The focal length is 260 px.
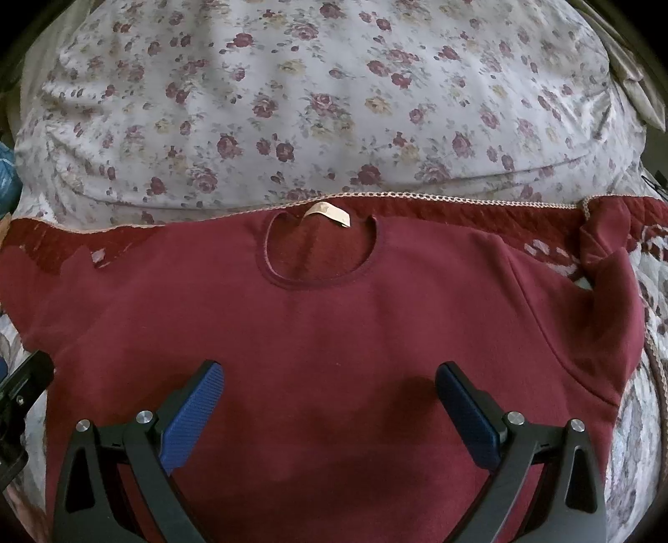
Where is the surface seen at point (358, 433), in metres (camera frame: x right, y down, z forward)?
(0.013, 0.064, 0.100)

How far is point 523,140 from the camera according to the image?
21.3 cm

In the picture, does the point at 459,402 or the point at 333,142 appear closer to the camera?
the point at 459,402

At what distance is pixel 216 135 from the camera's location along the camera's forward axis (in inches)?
8.94

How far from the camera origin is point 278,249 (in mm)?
191

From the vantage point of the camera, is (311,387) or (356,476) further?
(311,387)

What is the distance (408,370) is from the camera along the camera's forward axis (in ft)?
0.39

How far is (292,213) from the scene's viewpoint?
0.24m

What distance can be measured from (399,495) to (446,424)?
0.04 metres

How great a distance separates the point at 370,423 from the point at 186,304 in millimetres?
136

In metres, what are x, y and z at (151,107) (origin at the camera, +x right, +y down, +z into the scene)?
(-0.233, -0.235, 0.210)

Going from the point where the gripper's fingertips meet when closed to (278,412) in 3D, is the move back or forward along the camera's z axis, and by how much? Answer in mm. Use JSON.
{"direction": "back", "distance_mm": 21}

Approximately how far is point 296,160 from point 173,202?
163 mm

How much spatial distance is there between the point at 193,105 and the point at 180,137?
43 millimetres

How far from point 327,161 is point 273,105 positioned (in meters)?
0.09

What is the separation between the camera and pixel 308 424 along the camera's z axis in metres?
0.10

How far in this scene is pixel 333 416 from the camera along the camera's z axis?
0.348 feet

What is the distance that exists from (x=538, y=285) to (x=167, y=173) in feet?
1.29

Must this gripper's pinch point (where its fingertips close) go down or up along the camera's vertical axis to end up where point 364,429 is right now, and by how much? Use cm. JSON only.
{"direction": "down", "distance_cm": 2.7}

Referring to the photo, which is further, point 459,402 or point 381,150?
point 381,150

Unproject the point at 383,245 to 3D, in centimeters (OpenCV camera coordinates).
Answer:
(4.1, -3.2, 19.1)

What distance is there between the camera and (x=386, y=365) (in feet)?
0.40

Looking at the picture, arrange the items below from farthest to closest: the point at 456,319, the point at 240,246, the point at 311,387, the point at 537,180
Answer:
the point at 537,180
the point at 240,246
the point at 456,319
the point at 311,387

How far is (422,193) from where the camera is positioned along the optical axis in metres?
0.26

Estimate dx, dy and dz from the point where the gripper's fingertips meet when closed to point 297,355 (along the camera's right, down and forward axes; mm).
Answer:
(-18, -1, 1)

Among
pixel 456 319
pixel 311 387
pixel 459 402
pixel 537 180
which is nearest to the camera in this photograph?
pixel 459 402

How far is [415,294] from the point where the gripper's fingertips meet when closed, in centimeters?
6.6
